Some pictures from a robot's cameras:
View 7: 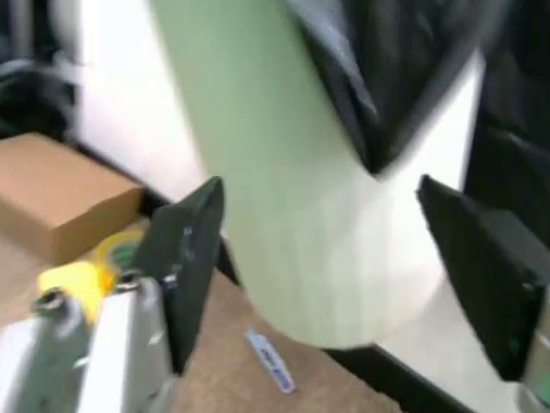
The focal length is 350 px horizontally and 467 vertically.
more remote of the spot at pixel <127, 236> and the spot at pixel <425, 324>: the spot at pixel <127, 236>
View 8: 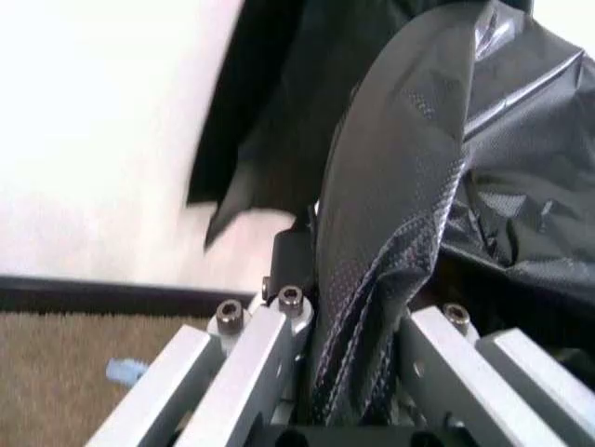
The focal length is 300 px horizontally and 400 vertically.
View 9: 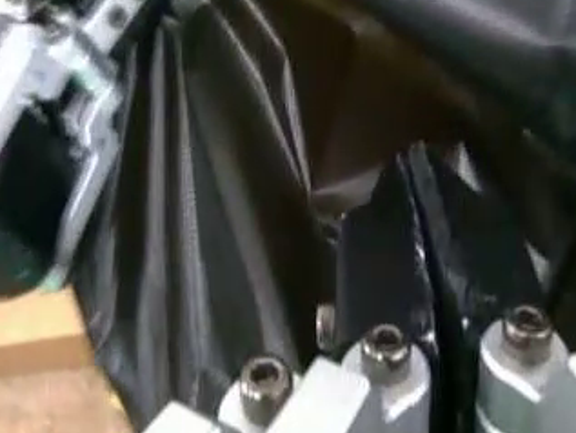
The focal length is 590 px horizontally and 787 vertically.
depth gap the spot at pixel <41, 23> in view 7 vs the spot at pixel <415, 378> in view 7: 344 millimeters
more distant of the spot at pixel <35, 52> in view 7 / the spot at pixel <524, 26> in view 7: the spot at pixel <35, 52> in view 7
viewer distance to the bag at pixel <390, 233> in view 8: 87 millimeters
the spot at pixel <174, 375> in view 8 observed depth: 70 millimeters
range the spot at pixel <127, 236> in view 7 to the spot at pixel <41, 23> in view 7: 503 millimeters
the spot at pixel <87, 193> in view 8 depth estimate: 310 millimeters
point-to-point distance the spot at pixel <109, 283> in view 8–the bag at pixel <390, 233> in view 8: 425 millimeters
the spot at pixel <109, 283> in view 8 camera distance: 404 millimeters
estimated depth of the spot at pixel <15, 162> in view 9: 177 millimeters
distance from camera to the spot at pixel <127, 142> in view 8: 291 millimeters
